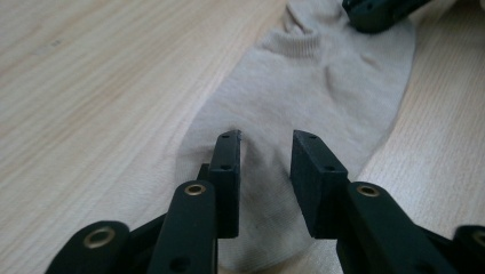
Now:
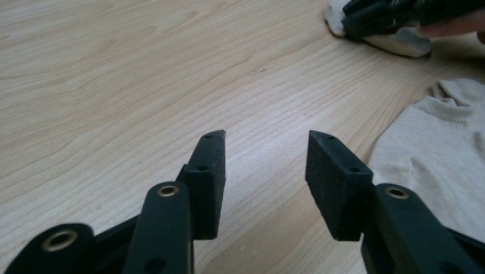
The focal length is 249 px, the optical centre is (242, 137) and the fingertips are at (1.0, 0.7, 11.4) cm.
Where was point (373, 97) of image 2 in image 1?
[207, 48]
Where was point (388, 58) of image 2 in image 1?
out of view
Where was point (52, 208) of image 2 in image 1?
out of view
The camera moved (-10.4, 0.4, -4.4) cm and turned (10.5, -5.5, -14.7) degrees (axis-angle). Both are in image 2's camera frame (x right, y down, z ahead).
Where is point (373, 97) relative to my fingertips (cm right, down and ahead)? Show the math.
Match in image 1: (207, 48)
Lens distortion: small
With the camera's turn undone = (207, 48) rotated by (-10.5, 5.5, 14.7) degrees = (249, 94)
Shift in x = 249 - 373 = -124 px
Pixels from centre = 249 - 242 = 7 px
Depth = (focal length * move right - pixels from centre * move ahead) / shift = (249 * (-10.4) - 7 * (-4.4)) / (-124) = (-2589.6 - (-30.8)) / (-124) = -2558.8 / (-124) = 20.6 cm
Right of the camera = (x - centre x) * depth / focal length = (373 - 242) * 20.6 / 249 = 10.8 cm
Down from the camera = (y - centre y) * depth / focal length = (97 - 137) * 20.6 / 249 = -3.3 cm
From the fingertips = (right, down, depth) - fingertips = (10.8, -3.3, 20.6) - (1.0, 0.7, 11.4) = (9.8, -4.0, 9.2) cm
Between the fingers? no
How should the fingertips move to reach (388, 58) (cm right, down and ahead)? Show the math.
Match in image 1: out of view, so can't triangulate
Depth ≈ 23.7 cm
Right of the camera = (x - centre x) * depth / focal length = (388 - 242) * 23.7 / 249 = 13.9 cm
Down from the camera = (y - centre y) * depth / focal length = (58 - 137) * 23.7 / 249 = -7.5 cm
From the fingertips = (right, down, depth) - fingertips = (13.9, -7.5, 23.7) - (1.0, 0.7, 11.4) = (12.9, -8.2, 12.3) cm
Between the fingers? no
